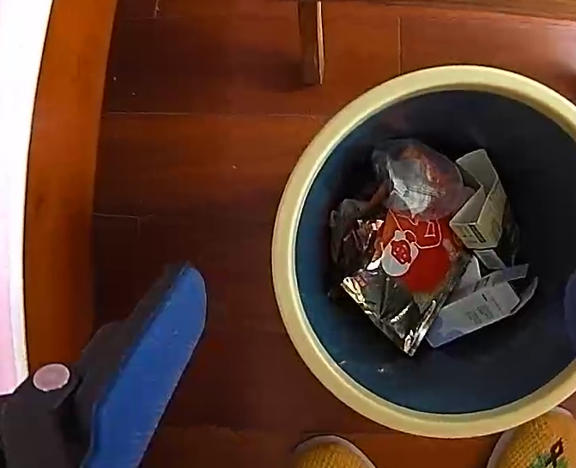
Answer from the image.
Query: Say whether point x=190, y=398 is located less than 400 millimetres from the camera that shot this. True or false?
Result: false
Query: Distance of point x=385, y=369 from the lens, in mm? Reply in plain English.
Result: Relative to the camera, point x=385, y=369 sits at a depth of 413 millimetres.
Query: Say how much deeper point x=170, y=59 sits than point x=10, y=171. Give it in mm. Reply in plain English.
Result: Compared with point x=10, y=171, point x=170, y=59 is farther from the lens by 286 millimetres.
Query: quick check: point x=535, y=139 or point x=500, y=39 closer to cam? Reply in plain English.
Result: Measured from the camera, the closer of point x=535, y=139 and point x=500, y=39 is point x=535, y=139.
